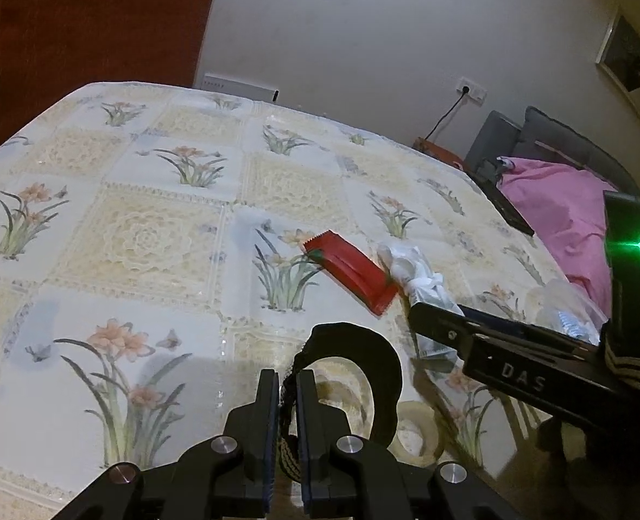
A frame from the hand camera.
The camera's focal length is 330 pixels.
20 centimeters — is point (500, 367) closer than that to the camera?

yep

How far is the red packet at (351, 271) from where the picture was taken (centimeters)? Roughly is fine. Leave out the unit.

23

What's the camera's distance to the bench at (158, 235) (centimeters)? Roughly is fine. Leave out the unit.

20

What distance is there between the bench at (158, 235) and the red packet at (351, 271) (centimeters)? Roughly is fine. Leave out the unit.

13

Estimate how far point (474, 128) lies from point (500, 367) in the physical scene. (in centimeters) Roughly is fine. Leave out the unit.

193

